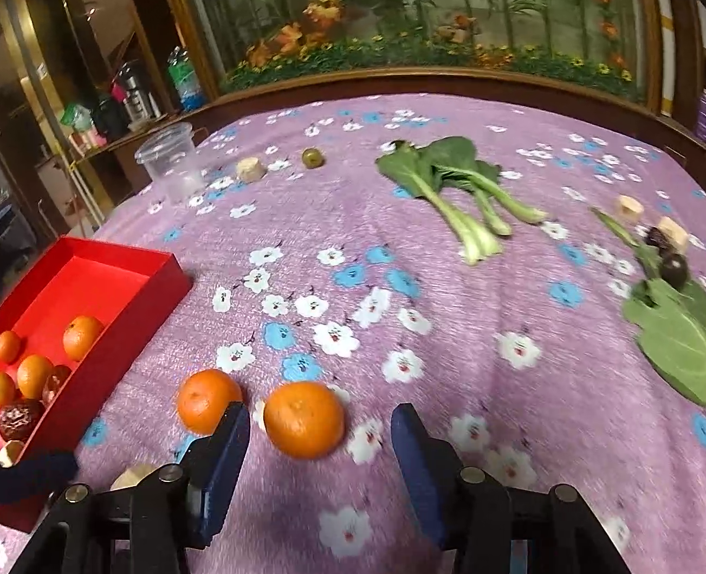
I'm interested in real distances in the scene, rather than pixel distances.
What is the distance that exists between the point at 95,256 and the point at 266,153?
0.255 meters

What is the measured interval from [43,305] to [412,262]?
0.373m

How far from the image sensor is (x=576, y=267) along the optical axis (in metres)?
0.195

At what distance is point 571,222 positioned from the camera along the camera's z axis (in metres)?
0.232

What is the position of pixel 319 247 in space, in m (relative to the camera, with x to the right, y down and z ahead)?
(-0.024, -0.029, 0.241)

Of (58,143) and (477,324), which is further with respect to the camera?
(58,143)

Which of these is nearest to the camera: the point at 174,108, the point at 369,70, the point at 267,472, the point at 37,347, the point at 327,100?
the point at 267,472

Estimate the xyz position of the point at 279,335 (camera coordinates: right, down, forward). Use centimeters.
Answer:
(-4.2, 2.8, 18.5)

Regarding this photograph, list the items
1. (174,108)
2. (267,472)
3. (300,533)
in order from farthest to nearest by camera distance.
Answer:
(174,108)
(267,472)
(300,533)

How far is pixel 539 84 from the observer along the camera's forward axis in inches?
33.37

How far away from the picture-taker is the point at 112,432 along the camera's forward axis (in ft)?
0.483

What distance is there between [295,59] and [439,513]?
54.68 inches

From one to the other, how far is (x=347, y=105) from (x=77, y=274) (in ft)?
1.575

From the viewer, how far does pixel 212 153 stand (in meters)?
0.461

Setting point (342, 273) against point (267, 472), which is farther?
point (342, 273)

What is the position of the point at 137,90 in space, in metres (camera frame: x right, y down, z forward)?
(-1.077, -1.083, 1.256)

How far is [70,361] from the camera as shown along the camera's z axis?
188 mm

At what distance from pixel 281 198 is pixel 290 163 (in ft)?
0.288

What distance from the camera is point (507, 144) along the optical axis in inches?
13.99

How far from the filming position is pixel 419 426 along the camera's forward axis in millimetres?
101

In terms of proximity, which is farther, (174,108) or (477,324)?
(174,108)

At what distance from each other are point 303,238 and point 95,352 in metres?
0.172

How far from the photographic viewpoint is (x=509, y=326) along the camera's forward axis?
16.9cm
